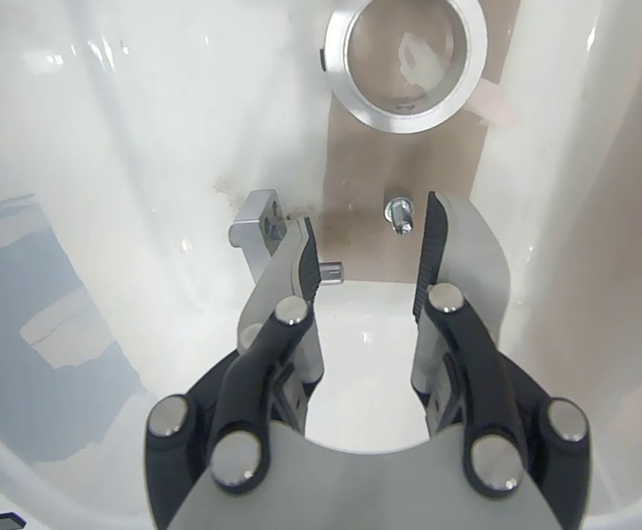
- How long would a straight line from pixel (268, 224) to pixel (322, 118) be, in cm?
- 4.4 centimetres
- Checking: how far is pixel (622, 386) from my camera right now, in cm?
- 11.4 centimetres
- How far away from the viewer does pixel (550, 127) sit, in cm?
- 11.8 centimetres
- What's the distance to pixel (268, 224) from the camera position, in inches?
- 5.3 inches
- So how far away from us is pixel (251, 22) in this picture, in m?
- 0.105 metres
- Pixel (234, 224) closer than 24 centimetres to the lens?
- yep
